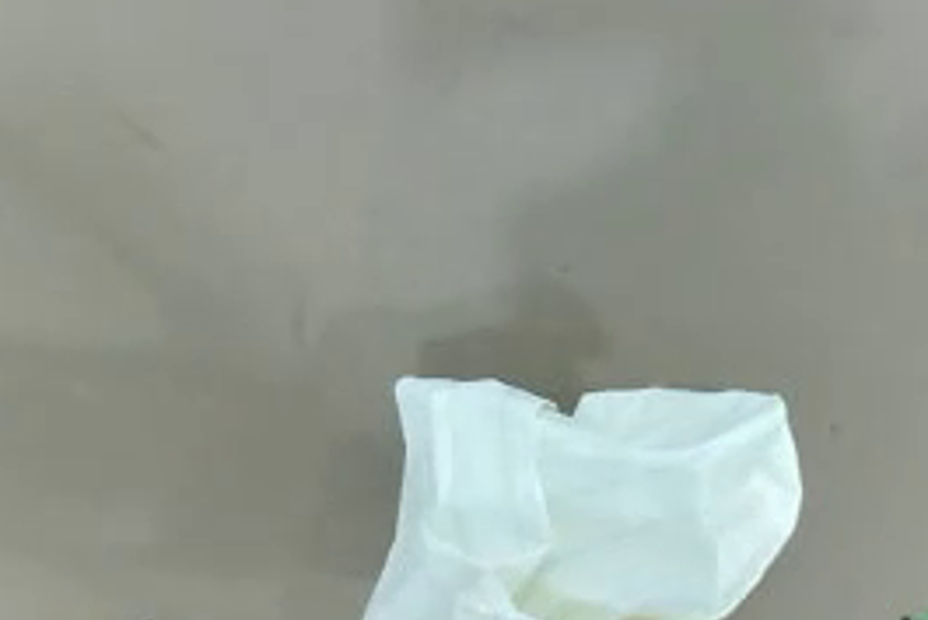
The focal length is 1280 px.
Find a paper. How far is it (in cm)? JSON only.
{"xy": [569, 544], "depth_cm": 15.2}
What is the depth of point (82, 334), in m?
0.182
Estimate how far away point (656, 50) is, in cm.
16.5
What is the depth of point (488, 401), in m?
0.154
